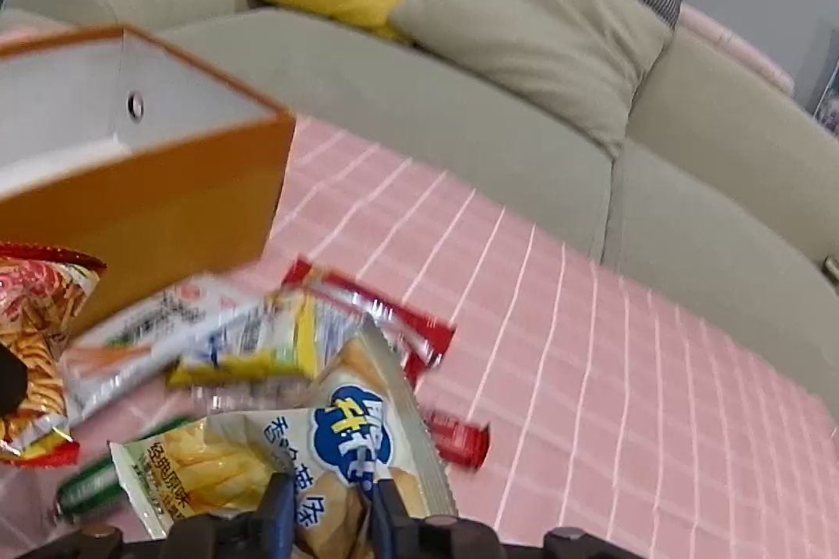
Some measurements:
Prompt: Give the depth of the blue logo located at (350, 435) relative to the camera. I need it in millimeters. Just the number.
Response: 138

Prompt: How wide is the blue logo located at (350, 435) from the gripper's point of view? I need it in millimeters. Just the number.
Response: 21

